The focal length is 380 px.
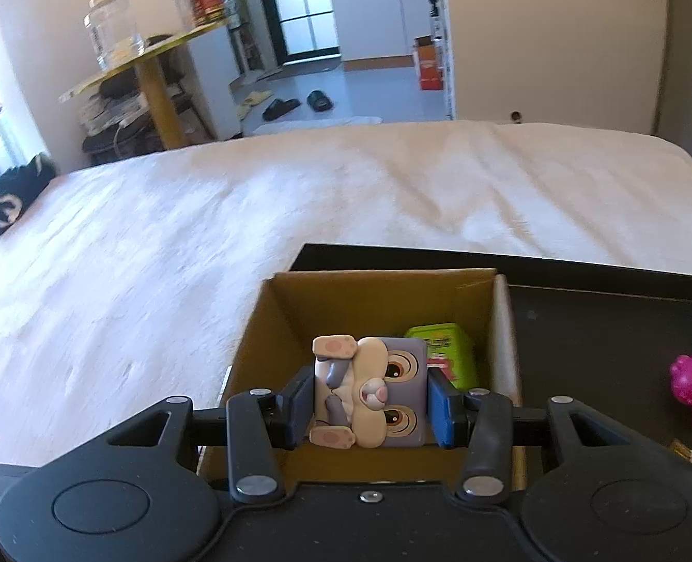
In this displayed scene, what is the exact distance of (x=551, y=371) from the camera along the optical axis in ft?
0.83

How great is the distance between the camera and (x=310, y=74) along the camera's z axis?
2524 millimetres

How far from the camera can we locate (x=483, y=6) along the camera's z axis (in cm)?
104.7

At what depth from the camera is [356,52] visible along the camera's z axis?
2318mm

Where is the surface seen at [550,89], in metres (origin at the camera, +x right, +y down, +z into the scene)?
(0.779, -0.748, 1.204)

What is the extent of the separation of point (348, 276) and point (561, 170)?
1.231 feet

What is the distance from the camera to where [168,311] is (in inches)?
15.21

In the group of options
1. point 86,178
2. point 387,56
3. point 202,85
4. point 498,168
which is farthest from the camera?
point 387,56

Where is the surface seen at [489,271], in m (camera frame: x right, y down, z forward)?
(0.082, -0.005, 0.211)

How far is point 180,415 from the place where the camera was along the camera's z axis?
8.0 cm

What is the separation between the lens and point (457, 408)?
9.2 centimetres

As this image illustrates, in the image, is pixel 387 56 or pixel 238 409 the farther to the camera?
pixel 387 56

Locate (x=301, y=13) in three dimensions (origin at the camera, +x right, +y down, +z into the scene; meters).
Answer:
(-0.387, -2.123, 2.519)

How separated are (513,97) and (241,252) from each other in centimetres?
133.1

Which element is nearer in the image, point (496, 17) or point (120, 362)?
point (120, 362)

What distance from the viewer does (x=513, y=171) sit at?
45.6cm

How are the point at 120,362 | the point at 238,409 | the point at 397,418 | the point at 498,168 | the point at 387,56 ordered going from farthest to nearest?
the point at 387,56
the point at 498,168
the point at 120,362
the point at 397,418
the point at 238,409

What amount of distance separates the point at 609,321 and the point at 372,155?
1.295 ft

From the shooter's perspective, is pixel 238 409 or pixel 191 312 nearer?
pixel 238 409

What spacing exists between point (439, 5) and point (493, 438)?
1738 mm

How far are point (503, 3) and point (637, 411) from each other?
1.39 metres

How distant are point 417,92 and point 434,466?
6.797ft

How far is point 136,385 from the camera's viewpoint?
320 millimetres
